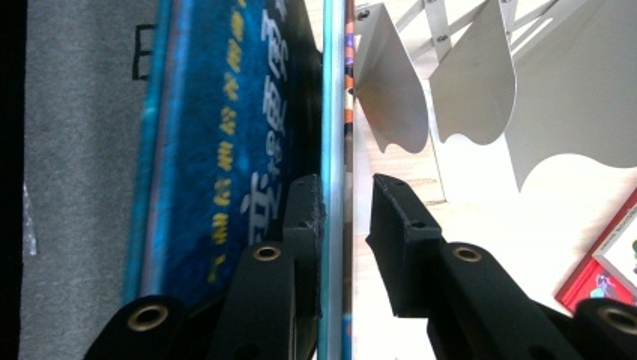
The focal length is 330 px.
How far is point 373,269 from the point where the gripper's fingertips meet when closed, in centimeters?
24.7

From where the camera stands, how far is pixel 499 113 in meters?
0.249

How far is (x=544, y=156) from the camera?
1.043ft

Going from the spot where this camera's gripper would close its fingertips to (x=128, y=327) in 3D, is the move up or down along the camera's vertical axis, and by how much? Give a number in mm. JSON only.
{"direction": "down", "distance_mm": 17}

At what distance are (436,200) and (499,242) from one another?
81mm

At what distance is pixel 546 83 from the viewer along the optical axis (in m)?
0.304

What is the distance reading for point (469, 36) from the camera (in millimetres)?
273

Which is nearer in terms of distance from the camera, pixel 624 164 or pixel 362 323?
pixel 624 164

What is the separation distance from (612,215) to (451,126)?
216 millimetres

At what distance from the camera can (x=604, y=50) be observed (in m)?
0.244

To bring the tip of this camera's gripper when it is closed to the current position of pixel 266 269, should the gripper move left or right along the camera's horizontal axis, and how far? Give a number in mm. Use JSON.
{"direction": "left", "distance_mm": 20}

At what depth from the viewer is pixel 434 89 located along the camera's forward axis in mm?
355

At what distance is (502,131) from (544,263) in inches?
7.50

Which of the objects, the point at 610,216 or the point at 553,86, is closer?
the point at 553,86

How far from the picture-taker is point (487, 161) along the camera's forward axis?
36.6cm

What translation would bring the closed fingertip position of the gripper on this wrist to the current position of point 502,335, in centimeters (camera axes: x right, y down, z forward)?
(1.8, 1.6, -6.5)

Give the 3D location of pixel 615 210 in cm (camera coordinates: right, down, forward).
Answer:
(33.2, 3.4, 36.3)

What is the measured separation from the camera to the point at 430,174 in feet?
1.184

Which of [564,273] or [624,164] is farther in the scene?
[564,273]

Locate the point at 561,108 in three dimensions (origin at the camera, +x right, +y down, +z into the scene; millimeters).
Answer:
(218, -64, 290)

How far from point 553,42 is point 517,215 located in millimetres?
176

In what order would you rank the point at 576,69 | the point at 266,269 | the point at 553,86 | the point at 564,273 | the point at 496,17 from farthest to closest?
1. the point at 564,273
2. the point at 553,86
3. the point at 576,69
4. the point at 496,17
5. the point at 266,269

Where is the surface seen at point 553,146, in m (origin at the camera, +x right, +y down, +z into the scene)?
(0.222, -0.032, 0.305)

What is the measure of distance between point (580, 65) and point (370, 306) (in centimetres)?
28.4

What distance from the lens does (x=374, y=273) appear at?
0.339 meters

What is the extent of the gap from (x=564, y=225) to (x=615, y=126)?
0.152 meters

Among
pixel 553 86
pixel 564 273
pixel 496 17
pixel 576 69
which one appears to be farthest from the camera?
pixel 564 273
